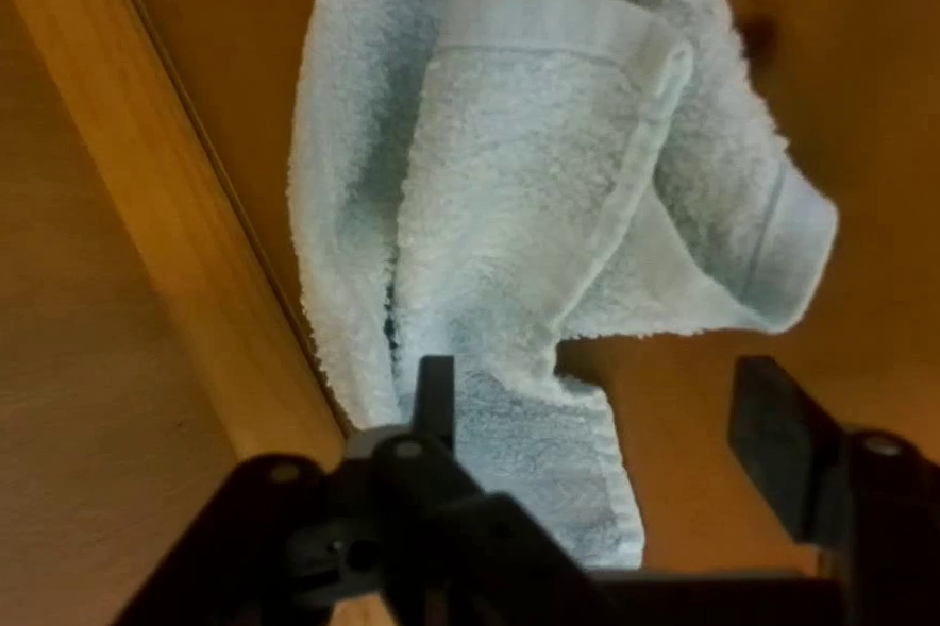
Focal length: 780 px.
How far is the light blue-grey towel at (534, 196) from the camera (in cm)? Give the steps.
Actual size ≈ 12.5 cm
Opposite edges: (302, 57), (758, 332)
Size in pixels = √((758 − 302)² + (332 − 57)²) = 533 px
Depth = focal length × actual size / size in pixels = 780 × 12.5 / 533 = 18.3 cm
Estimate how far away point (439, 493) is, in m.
0.108
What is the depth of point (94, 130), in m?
0.279
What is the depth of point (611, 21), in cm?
15.8
